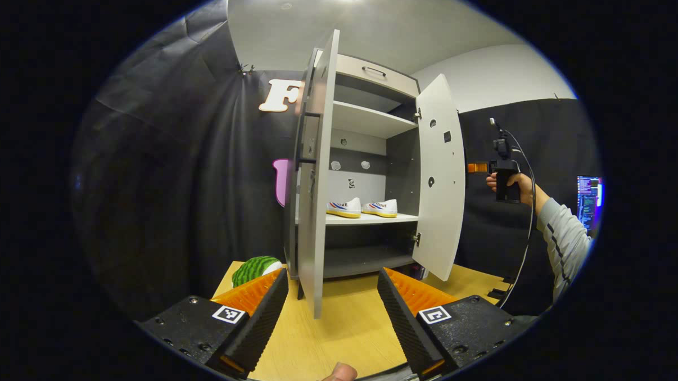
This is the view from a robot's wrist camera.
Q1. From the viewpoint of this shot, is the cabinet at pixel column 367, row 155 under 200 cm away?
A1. Yes.

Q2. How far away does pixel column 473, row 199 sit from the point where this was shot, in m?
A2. Depth: 0.959 m.

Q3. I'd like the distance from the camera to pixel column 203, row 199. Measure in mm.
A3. About 680 mm.

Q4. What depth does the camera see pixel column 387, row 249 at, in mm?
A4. 745 mm or so.

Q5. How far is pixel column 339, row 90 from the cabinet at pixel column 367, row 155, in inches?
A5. It's about 15.6 in.

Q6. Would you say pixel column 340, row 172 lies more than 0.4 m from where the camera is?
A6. Yes.

